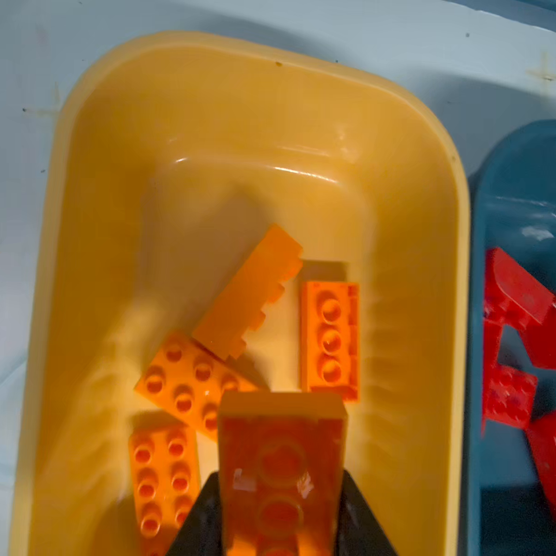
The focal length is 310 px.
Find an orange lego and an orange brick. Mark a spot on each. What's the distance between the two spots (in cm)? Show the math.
Orange lego: pixel (255, 288), depth ≈ 15.6 cm
Orange brick: pixel (330, 300), depth ≈ 17.6 cm
Difference across the image ≈ 4.1 cm
Depth difference = 17.6 − 15.6 = 2.0 cm
Distance = √(difference across the image² + depth difference²) = √(4.1² + 2.0²) = 4.6 cm
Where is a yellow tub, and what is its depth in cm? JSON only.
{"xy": [215, 135], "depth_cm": 16.7}
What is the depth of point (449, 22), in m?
0.227
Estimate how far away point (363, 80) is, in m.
0.134
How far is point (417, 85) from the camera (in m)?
0.218
